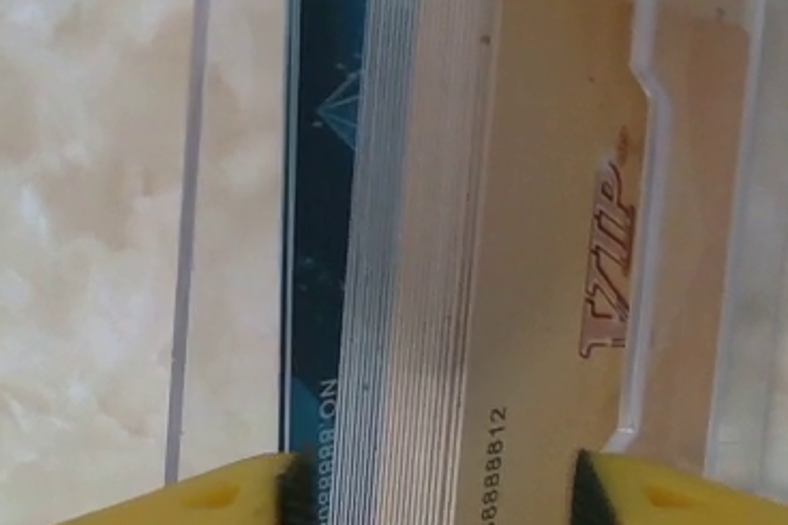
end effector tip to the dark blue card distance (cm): 6
